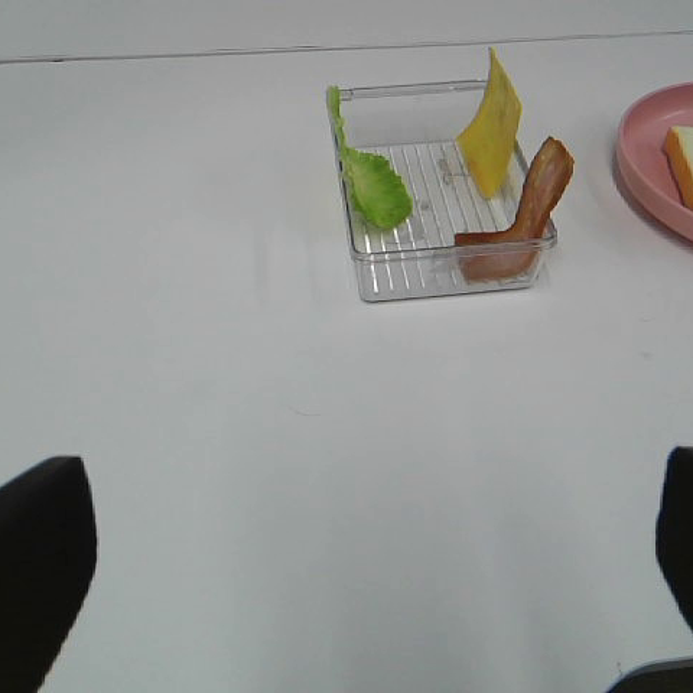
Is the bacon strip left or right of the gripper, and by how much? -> right 117 millimetres
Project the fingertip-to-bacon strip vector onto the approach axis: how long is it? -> 359 millimetres
